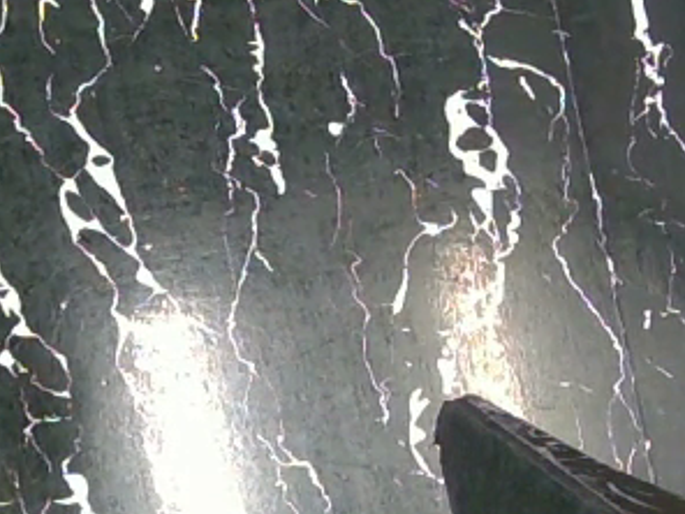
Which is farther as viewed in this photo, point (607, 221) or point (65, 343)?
point (607, 221)

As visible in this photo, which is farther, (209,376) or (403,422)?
(403,422)

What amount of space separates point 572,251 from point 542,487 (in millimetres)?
305

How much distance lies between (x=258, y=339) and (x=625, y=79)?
20.6cm

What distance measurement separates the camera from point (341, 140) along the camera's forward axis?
0.376 metres

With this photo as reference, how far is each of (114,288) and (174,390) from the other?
4.5 cm

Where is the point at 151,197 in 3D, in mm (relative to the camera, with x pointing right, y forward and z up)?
(-74, 344, 23)

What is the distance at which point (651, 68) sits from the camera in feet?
1.427

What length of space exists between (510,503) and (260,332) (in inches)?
9.30

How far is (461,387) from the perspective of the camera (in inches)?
15.15

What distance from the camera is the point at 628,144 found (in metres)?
0.426

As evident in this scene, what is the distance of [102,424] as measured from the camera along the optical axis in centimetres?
32.9

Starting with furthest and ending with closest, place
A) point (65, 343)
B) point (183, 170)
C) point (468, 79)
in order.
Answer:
point (468, 79) → point (183, 170) → point (65, 343)

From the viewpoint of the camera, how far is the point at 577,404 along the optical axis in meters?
0.404

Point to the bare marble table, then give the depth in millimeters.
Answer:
(144, 82), 348 millimeters

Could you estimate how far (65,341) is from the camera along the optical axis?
32.7 cm

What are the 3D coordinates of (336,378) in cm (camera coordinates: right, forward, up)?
(-0.3, 36.5, -4.9)

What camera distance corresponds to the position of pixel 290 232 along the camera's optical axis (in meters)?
0.364
